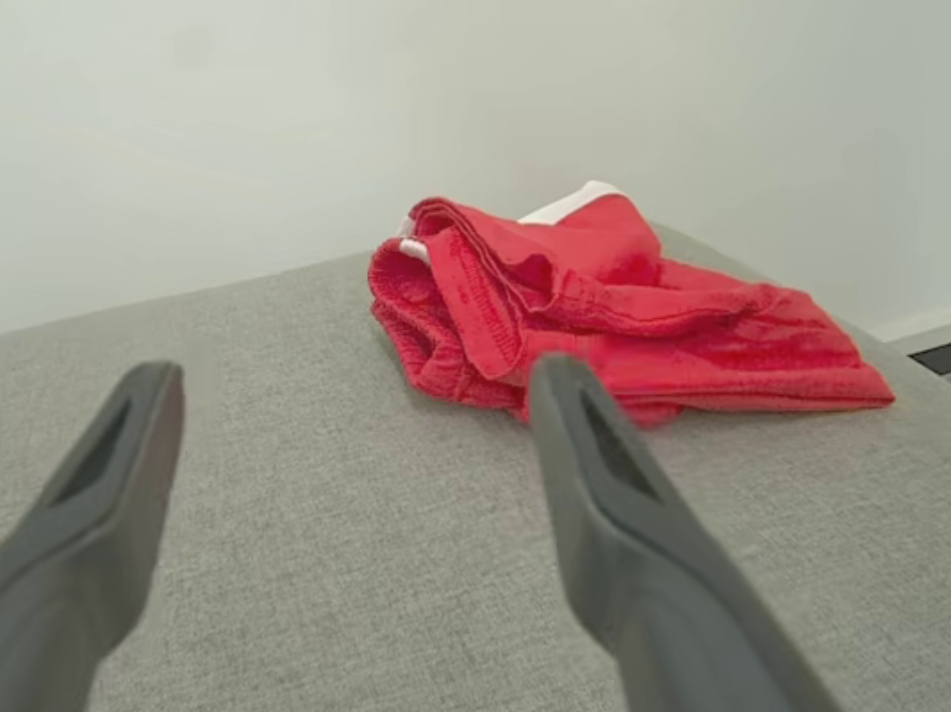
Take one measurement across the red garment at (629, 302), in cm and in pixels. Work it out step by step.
True size ≈ 16.6 cm
Edges: (378, 322), (796, 290)
Apparent size = √((796 − 378)² + (322 − 290)²) = 419 px
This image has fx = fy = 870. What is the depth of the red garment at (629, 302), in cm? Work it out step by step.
Depth = focal length × true size ÷ apparent size = 870 × 16.6 ÷ 419 = 34.5 cm
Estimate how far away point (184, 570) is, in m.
0.276
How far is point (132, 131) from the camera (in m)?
0.588
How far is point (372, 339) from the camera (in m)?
0.401
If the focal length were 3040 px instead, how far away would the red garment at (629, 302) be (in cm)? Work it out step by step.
Depth = focal length × true size ÷ apparent size = 3040 × 16.6 ÷ 419 = 120.4 cm
